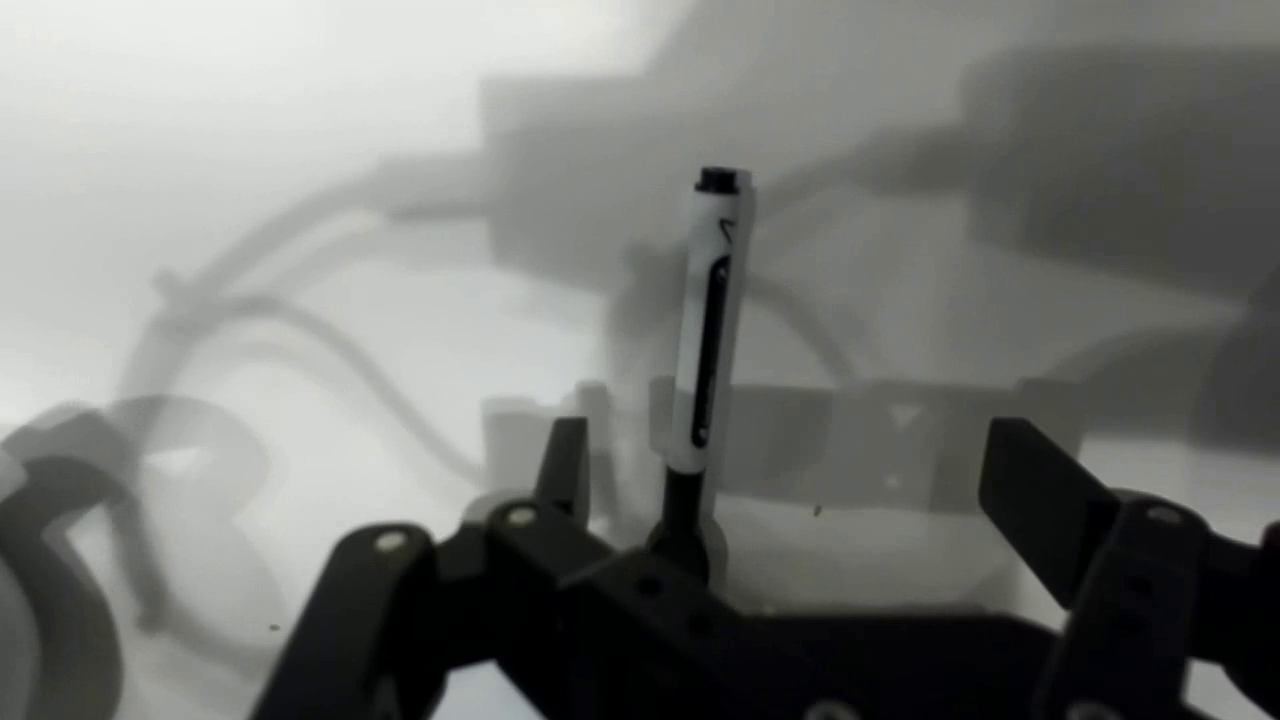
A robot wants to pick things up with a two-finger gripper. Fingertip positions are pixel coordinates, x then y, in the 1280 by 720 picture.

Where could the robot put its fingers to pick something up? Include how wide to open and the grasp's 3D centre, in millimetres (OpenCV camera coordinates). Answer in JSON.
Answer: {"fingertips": [[628, 393], [753, 392]], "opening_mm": 32, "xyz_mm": [12, 8, 188]}

